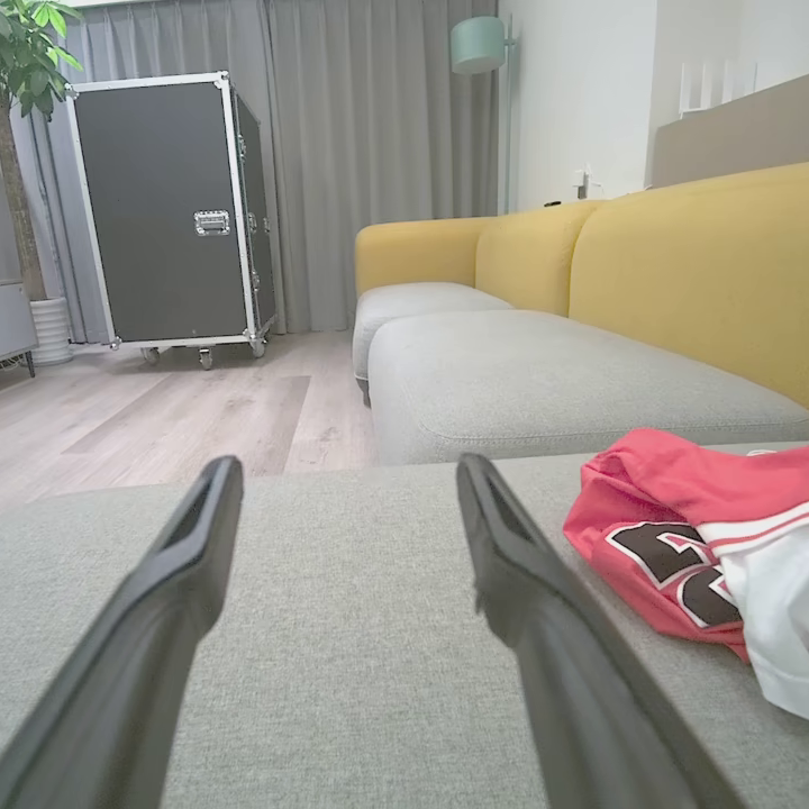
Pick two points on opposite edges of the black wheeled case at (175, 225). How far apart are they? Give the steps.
Physical size ≈ 119.0 cm
Edge pixels: (159, 78), (189, 347)
Apparent size = √((189 - 159)² + (347 - 78)²) = 271 px
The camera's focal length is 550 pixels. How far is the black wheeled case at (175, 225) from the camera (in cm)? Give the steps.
Depth = focal length · physical size / apparent size = 550 · 119.0 / 271 = 241.5 cm
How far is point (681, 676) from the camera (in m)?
0.245
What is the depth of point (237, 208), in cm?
254.8
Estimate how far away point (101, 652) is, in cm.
6.7
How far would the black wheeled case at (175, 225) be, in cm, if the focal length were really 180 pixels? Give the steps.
Depth = focal length · physical size / apparent size = 180 · 119.0 / 271 = 79.0 cm
